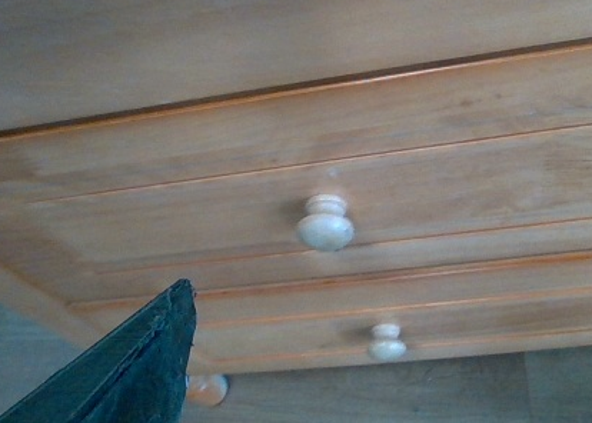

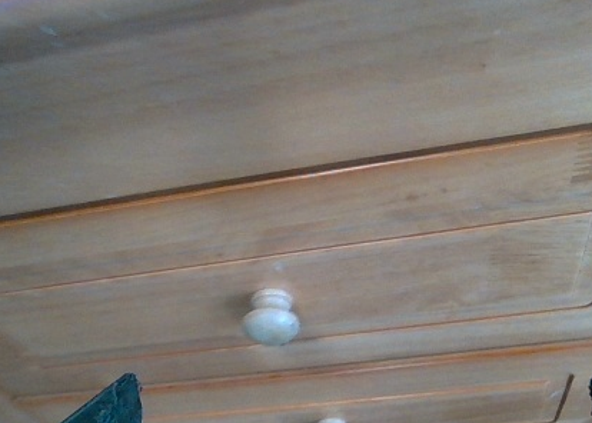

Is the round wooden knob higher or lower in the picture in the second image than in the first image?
lower
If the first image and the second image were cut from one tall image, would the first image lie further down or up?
down
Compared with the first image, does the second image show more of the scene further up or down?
up
